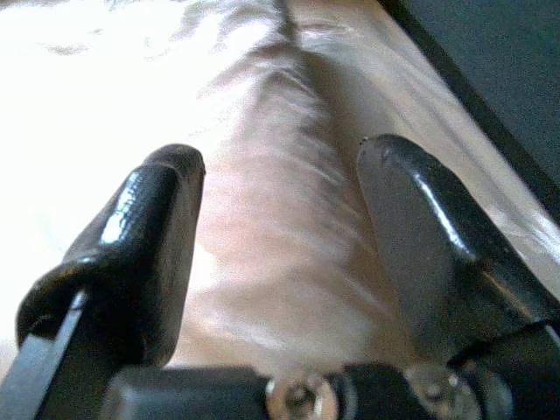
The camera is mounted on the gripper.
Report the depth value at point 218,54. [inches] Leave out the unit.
11.5

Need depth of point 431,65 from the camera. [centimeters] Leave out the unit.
47.9

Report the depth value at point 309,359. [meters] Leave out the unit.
0.127

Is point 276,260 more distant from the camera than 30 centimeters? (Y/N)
N

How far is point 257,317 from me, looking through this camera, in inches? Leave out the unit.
5.4

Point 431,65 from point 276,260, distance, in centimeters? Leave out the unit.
44.5

